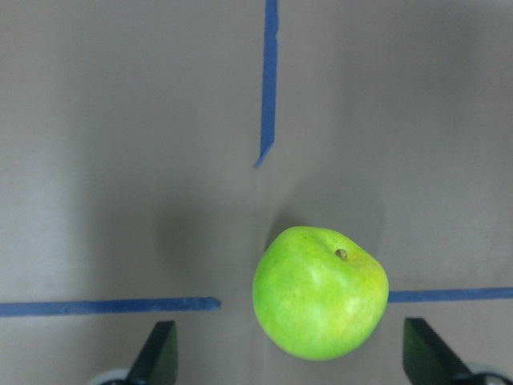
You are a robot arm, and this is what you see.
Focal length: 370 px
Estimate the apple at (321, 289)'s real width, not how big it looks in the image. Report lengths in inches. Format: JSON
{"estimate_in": 3.0}
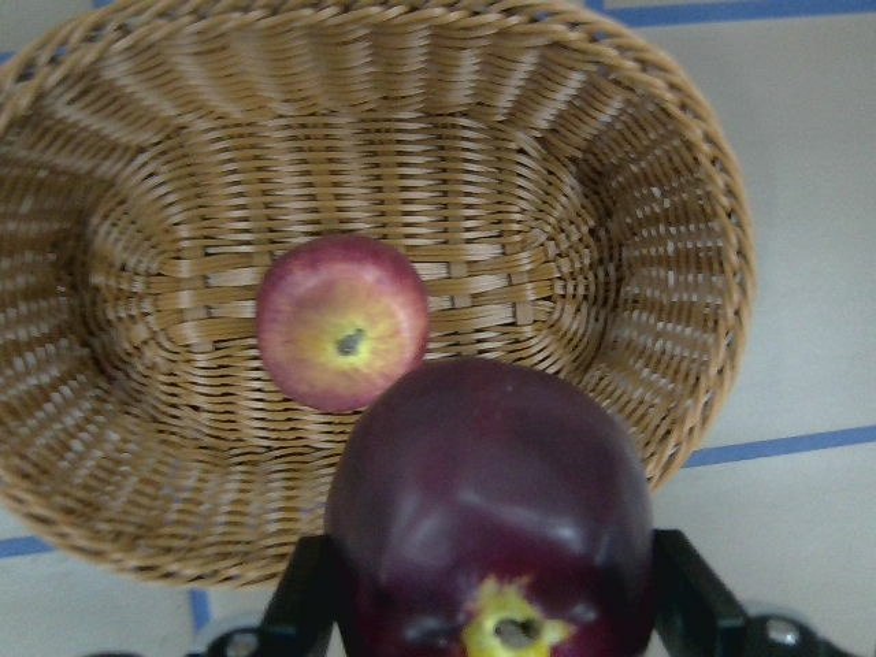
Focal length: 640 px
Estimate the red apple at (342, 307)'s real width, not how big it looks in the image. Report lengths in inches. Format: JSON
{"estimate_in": 2.7}
